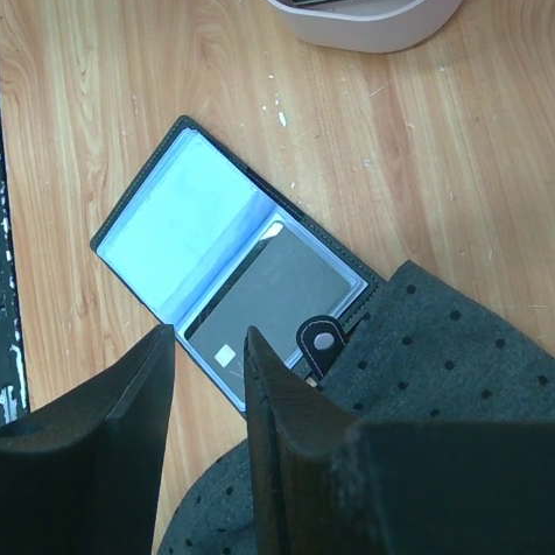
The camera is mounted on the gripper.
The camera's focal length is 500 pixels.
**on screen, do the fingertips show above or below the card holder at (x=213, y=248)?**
below

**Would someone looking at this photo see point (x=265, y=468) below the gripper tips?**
yes

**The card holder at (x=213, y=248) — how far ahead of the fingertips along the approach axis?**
about 0.111 metres

